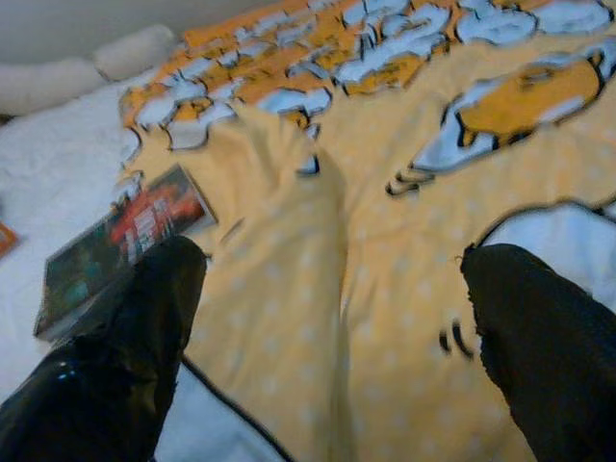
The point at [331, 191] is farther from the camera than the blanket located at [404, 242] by 4.9 cm.
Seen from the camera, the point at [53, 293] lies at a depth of 39.4 cm.
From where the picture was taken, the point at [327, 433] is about 24.5 cm away.
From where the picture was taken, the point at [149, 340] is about 6.8 cm away.
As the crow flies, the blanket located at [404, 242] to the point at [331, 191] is 8.3 cm.
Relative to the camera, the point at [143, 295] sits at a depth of 7.2 cm.
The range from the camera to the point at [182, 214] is 38.6 cm.
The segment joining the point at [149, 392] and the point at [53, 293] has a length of 40.1 cm.
